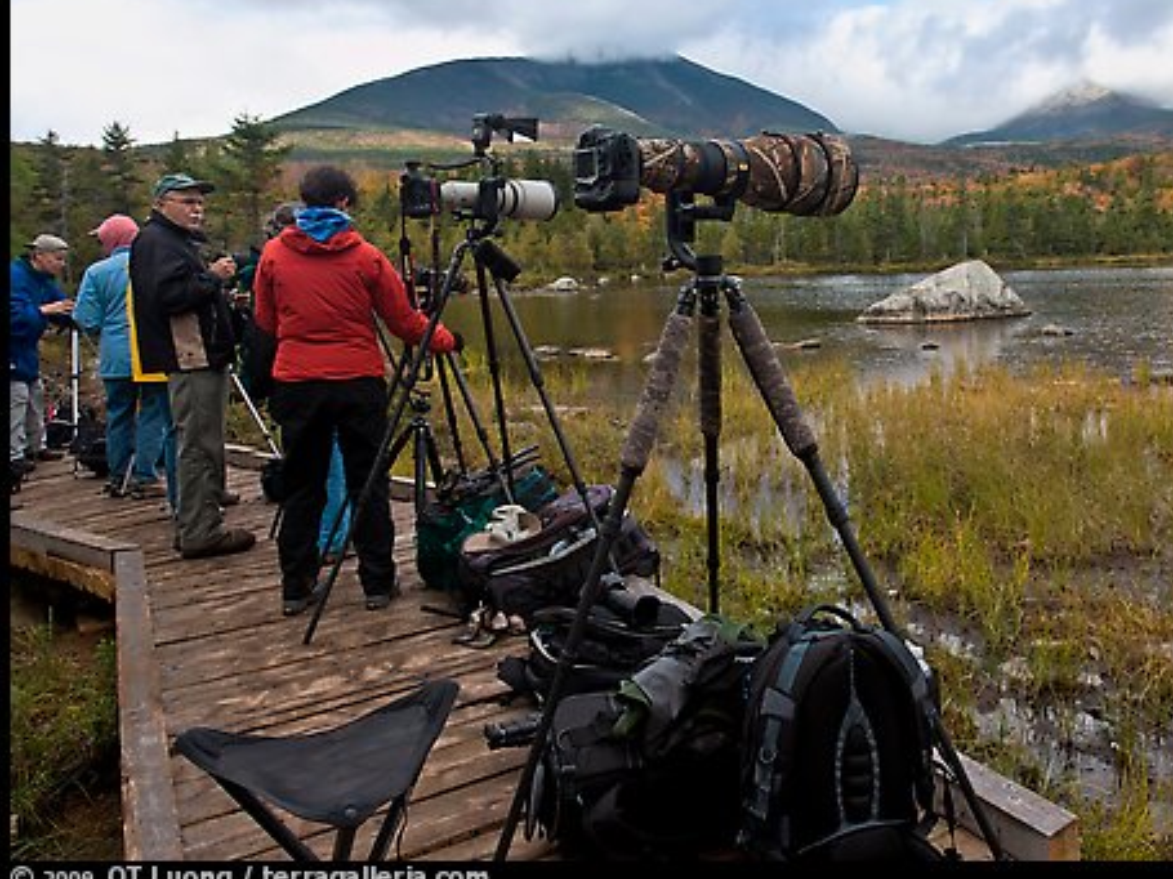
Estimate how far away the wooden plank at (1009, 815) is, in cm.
237.1
